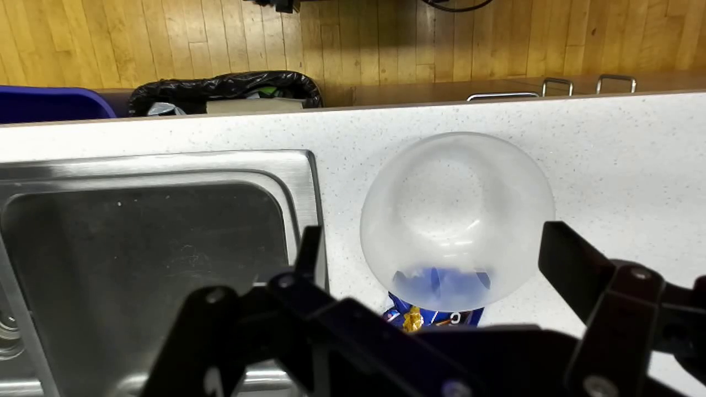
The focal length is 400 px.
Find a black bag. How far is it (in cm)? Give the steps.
Location: (185, 92)
Edge pixels: (130, 97), (317, 88)
Apparent size = √((317 - 130)² + (97 - 88)²) = 187 px
Real size ≈ 37.0 cm
Depth = focal length × real size / apparent size = 400 × 37.0 / 187 = 79.1 cm
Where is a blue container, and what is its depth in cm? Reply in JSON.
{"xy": [30, 103], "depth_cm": 77.0}
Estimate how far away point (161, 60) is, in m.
1.235
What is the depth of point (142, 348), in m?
0.637
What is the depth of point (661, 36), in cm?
126.9
